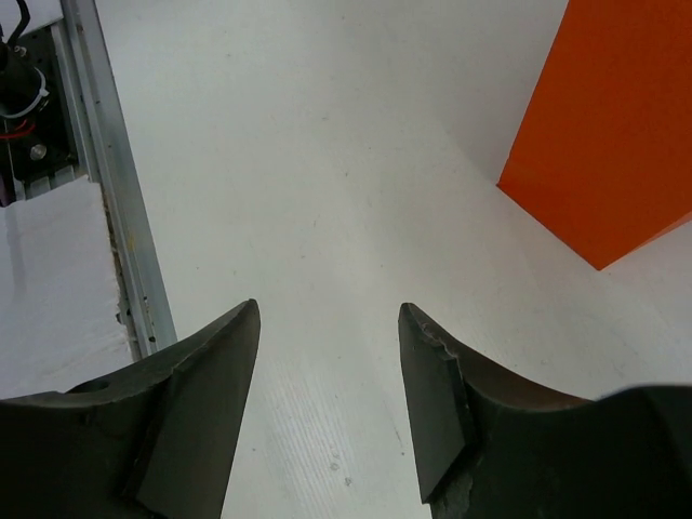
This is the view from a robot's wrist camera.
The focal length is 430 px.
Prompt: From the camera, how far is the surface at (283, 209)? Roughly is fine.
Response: about 0.40 m

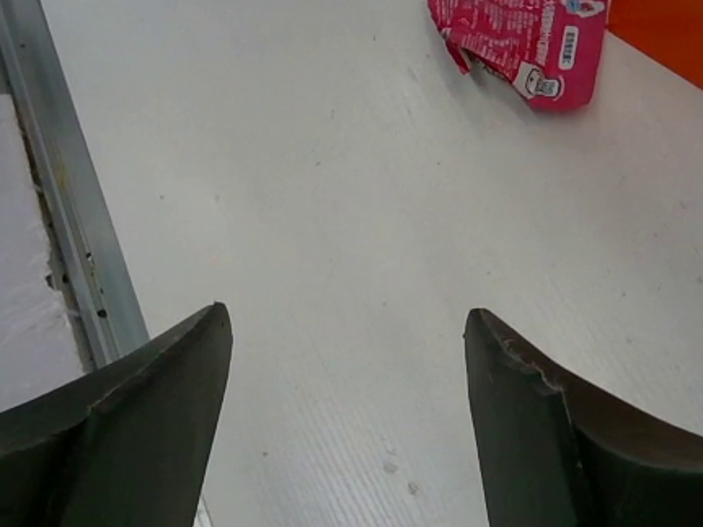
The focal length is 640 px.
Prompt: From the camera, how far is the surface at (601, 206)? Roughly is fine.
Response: about 0.34 m

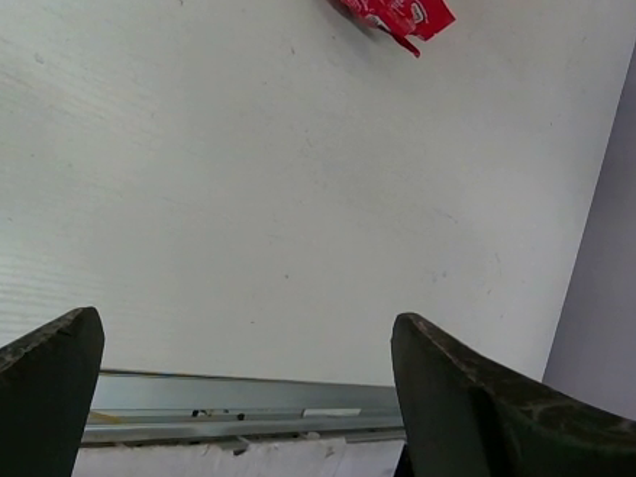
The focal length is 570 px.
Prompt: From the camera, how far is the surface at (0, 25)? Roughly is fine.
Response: about 0.22 m

